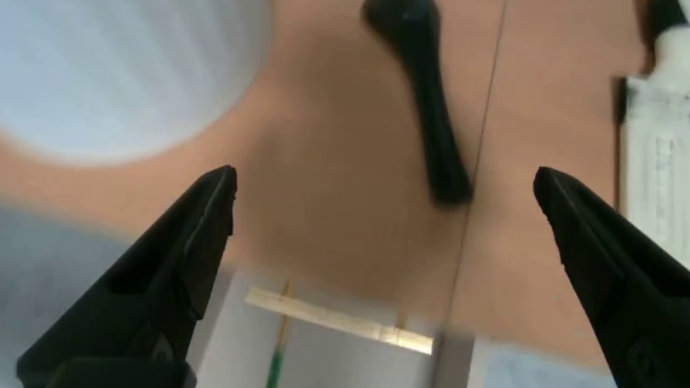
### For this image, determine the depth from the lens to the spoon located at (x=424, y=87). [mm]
approx. 230 mm

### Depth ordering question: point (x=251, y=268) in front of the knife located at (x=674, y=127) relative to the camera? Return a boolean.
true

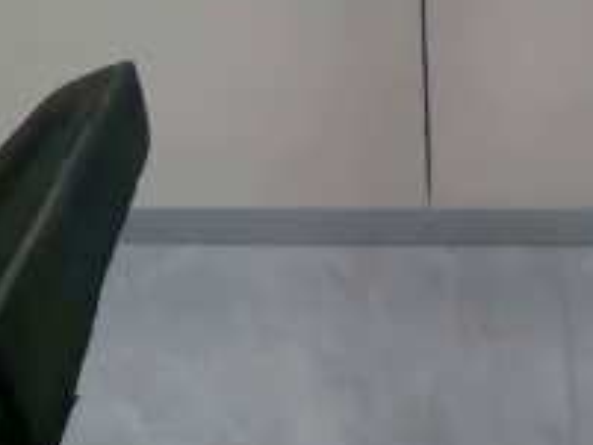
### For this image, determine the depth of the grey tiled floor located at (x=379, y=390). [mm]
approx. 889 mm

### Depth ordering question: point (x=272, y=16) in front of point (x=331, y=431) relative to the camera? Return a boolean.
true

